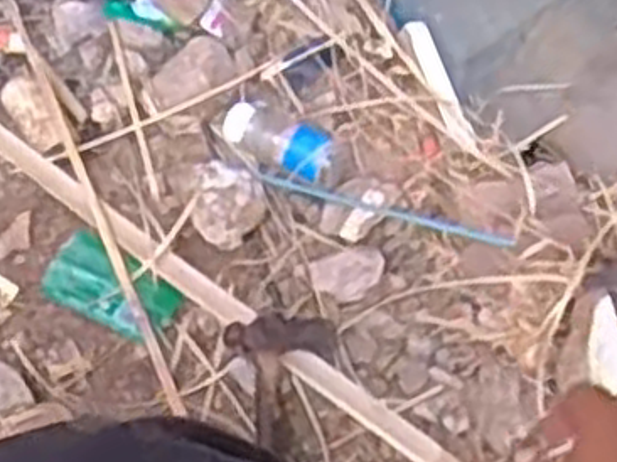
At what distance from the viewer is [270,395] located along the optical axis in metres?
0.814

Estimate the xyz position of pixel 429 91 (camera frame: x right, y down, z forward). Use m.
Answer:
(0.097, -0.112, 0.927)

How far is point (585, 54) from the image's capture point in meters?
0.865

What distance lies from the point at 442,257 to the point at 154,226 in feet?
0.725

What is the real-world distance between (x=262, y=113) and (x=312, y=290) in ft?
0.499

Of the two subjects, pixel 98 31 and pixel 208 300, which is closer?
pixel 208 300

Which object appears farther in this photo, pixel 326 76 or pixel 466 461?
pixel 326 76

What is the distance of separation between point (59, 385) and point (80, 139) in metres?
0.214

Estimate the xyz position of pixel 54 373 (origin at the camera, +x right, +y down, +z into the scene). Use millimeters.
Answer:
(-183, 102, 833)

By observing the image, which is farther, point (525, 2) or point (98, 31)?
point (98, 31)

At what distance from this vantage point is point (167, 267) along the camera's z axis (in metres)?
0.870

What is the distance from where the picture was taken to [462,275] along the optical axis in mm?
870

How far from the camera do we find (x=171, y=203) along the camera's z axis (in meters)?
0.895

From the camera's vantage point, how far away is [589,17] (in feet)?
2.771

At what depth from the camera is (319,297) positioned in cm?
86.7

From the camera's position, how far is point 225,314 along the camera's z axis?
85.4 cm

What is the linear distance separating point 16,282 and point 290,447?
23.8cm

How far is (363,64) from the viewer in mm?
935

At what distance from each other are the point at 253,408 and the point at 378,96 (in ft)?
0.889

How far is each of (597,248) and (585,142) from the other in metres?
0.085

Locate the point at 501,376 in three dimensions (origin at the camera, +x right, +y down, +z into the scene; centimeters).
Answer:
(13.7, 10.3, 83.6)
